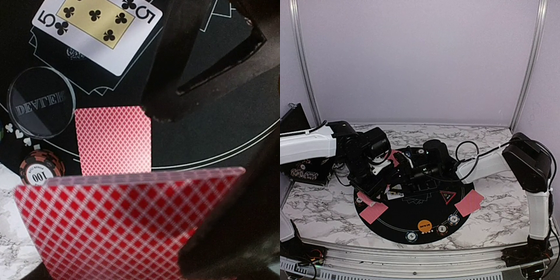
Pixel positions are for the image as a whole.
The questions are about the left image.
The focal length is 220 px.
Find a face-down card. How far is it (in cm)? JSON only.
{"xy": [113, 139], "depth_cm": 18.5}
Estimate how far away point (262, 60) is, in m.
0.08
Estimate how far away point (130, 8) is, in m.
0.15
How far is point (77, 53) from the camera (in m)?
0.16
